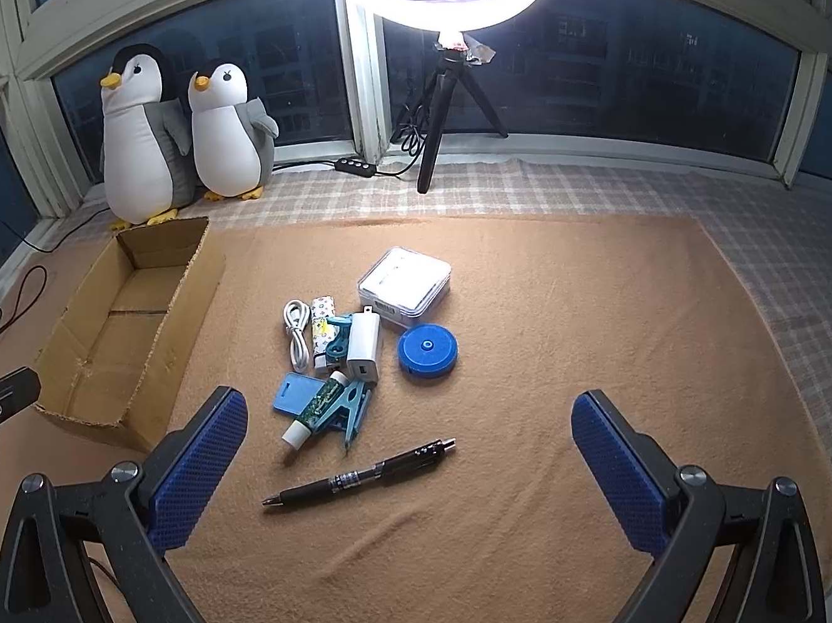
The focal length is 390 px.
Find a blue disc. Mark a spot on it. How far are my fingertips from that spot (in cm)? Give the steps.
Where the fingertips would meet: pixel (411, 385), depth: about 12.9 cm
Blue disc: pixel (428, 348), depth: about 31.4 cm
Forward = object depth - fingertip depth = 31.4 - 12.9 = 18.5 cm
Right of the fingertips: about 1.6 cm
Down from the fingertips: about 2.1 cm
Distance = sqrt(forward^2 + right^2 + down^2) = sqrt(18.5^2 + 1.6^2 + 2.1^2) = 18.7 cm
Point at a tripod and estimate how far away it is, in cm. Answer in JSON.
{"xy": [453, 67], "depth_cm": 43.4}
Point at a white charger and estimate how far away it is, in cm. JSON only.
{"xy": [362, 346], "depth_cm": 29.5}
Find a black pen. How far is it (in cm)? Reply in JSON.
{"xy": [425, 456], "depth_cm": 25.1}
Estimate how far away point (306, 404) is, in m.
0.289
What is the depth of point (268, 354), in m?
0.334
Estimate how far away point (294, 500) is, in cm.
23.1
